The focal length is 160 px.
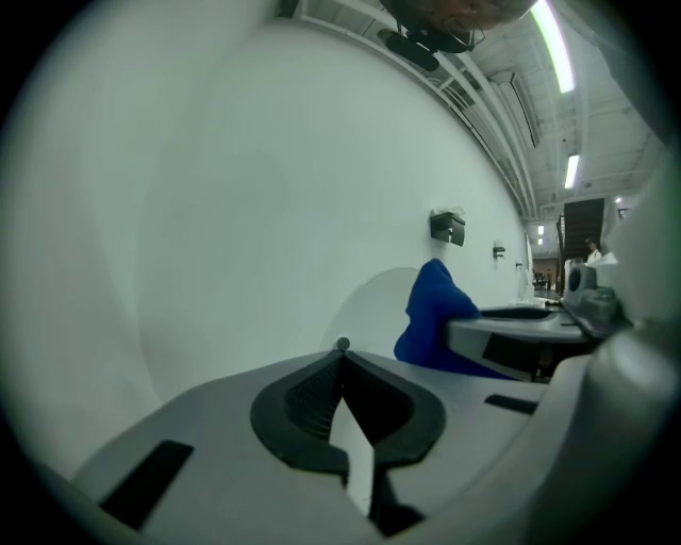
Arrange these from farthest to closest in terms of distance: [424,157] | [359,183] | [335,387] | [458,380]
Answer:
[424,157]
[359,183]
[335,387]
[458,380]

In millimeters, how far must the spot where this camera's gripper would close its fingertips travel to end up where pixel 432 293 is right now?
76

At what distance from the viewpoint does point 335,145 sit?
0.467 m

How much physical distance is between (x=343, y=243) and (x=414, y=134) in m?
0.784

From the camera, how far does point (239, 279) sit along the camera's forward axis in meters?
0.360

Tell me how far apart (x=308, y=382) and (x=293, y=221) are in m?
0.413

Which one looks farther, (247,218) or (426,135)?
(426,135)

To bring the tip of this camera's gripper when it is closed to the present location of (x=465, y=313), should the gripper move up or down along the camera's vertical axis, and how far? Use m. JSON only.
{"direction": "up", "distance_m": 0.022}

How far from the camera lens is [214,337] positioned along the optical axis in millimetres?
327

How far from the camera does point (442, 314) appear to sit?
107 millimetres

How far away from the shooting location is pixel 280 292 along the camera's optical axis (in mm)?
404

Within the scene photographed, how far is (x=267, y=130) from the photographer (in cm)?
36.7

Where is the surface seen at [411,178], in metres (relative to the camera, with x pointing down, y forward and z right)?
(-0.422, 0.626, 0.318)

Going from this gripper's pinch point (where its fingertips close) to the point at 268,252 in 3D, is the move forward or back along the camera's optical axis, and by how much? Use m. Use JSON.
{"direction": "forward", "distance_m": 0.281}

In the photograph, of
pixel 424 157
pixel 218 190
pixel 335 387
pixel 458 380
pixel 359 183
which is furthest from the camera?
pixel 424 157

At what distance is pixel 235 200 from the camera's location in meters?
0.349

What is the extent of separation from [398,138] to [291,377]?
3.002ft

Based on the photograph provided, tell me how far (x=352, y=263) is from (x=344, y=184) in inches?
10.17

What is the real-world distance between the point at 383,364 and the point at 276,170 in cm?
49.9

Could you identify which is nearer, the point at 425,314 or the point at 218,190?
the point at 425,314

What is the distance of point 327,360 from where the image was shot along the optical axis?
0.092 metres

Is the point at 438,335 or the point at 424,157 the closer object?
the point at 438,335

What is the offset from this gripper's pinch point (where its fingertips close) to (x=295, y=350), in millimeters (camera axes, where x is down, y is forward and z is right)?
(167, 307, -134)

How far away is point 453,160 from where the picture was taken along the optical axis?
33.45 inches

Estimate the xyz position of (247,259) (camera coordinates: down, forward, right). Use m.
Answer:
(-0.033, 0.368, -0.231)

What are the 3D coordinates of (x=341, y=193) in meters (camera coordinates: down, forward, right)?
(-0.251, 0.478, 0.003)

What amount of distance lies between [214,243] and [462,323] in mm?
468
